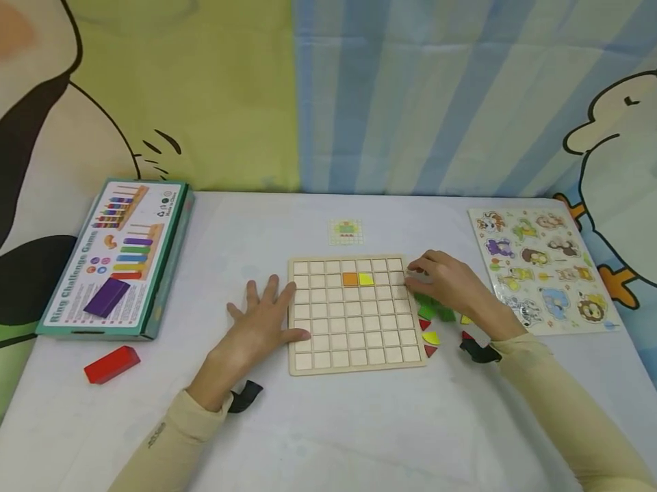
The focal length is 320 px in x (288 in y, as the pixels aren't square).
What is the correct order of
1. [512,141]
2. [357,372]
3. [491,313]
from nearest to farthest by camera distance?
[491,313]
[357,372]
[512,141]

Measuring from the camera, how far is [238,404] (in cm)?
42.5

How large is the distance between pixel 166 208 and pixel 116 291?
17.6 centimetres

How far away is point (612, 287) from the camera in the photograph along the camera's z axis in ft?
2.03

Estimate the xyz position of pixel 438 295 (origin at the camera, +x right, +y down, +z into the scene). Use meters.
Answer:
(0.170, 0.085, 0.488)

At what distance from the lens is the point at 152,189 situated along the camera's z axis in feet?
1.95

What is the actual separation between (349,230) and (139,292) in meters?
0.37

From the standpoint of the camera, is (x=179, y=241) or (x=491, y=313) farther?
(x=179, y=241)

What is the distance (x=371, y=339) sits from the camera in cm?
53.1

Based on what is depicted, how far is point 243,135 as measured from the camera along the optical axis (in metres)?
0.55

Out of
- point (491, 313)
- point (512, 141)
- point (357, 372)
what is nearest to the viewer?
point (491, 313)

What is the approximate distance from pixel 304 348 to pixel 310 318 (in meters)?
0.06

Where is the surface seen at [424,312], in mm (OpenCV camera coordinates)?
(171, 130, 560)

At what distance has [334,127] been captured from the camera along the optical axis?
53.0 centimetres

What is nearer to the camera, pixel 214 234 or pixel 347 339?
pixel 347 339

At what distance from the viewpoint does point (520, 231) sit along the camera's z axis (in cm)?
66.1

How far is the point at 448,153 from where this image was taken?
61.2 cm

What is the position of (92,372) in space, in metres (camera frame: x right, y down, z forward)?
(-0.333, 0.199, 0.466)

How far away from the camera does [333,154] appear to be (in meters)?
0.58

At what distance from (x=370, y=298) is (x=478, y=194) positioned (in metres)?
0.38

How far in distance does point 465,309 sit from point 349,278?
0.681ft

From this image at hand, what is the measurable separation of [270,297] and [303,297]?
69 mm
